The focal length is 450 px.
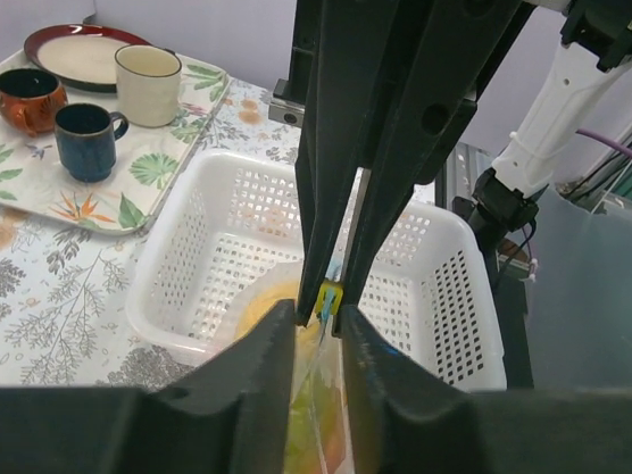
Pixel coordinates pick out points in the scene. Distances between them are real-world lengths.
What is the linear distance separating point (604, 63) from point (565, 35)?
0.046m

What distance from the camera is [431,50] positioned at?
12.5 cm

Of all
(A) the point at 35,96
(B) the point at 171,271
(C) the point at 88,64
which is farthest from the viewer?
(C) the point at 88,64

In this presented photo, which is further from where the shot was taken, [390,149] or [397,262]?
[397,262]

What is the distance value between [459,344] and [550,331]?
0.760 feet

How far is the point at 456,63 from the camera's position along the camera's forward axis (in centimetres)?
12.6

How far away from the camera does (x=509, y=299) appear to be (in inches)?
25.09

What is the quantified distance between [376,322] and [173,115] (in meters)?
0.439

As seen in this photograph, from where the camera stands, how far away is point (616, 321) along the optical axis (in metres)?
0.674

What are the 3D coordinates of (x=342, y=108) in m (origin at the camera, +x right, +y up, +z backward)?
(0.008, 0.039, -0.137)

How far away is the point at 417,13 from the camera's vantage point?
125 mm

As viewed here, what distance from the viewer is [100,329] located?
44.8 cm

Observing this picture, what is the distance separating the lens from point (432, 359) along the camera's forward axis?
1.664ft

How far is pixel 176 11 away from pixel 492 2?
865mm

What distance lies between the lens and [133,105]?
642 millimetres

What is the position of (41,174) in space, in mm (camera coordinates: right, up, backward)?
(-342, 78, -558)

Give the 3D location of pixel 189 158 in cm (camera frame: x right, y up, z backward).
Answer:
(-18.7, 11.5, -66.4)

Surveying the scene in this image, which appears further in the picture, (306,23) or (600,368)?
(600,368)

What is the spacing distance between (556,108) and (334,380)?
453 mm

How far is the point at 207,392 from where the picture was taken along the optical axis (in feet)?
0.237

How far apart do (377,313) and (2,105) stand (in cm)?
53.2

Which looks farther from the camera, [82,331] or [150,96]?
[150,96]

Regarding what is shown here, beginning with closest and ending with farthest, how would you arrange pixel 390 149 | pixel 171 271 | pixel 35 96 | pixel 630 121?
pixel 390 149, pixel 171 271, pixel 35 96, pixel 630 121
